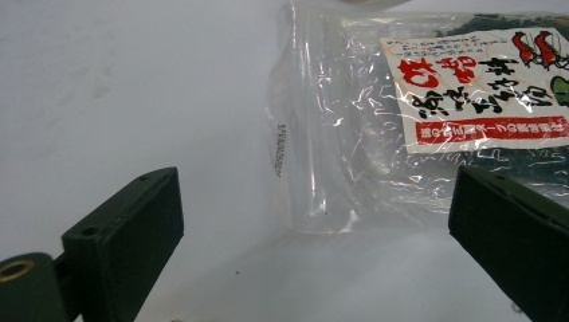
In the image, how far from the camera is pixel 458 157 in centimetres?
17.2

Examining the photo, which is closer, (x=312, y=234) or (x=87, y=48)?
(x=312, y=234)

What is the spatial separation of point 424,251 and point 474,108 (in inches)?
3.72

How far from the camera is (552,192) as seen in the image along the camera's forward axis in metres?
0.163

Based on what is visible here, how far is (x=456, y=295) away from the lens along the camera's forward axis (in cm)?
13.5

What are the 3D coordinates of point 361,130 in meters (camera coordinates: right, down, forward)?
(0.050, -0.020, 0.188)

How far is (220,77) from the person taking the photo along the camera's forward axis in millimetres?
217

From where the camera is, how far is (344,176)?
0.171 metres

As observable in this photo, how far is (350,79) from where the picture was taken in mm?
214

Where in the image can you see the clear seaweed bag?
(431, 128)

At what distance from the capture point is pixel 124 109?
7.91 inches

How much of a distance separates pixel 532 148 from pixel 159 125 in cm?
22.8

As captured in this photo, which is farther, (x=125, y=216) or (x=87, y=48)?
(x=87, y=48)

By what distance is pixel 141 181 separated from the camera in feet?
0.268

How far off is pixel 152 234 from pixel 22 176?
156 mm

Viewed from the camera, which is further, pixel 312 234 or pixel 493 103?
pixel 493 103

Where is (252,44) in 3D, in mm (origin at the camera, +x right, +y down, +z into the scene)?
(-26, -95, 238)

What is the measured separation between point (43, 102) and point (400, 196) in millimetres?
247
